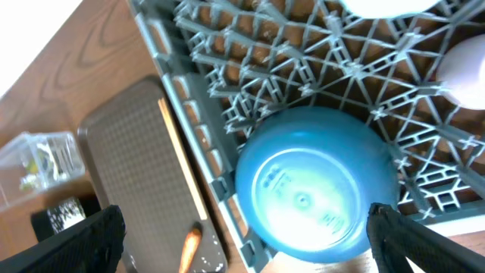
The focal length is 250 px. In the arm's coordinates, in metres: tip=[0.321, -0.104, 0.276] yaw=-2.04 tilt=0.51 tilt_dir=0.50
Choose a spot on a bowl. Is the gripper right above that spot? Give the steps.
Bowl: pixel (315, 170)
Going straight down, the gripper lands at: (313, 146)
Offset right in the image ≈ 0.003 m
Offset up in the image ≈ -0.026 m
Image right, in the arm's axes = (cos(yaw), sin(yaw)) = (cos(-2.04), sin(-2.04)) = (-0.452, -0.892)
Image up, in the arm's axes = (-sin(yaw), cos(yaw)) = (0.892, -0.452)
Move = offset right · image right + offset up · image up = 0.003 · (-0.452, -0.892) + (-0.026) · (0.892, -0.452) = (-0.025, 0.009) m
New position = tip + move = (0.321, -0.104) + (-0.025, 0.009) = (0.296, -0.095) m
Length of the move = √((-0.025)² + 0.009²) = 0.027 m
Lined up (within 0.02 m)? 0.027 ≥ 0.02, so no
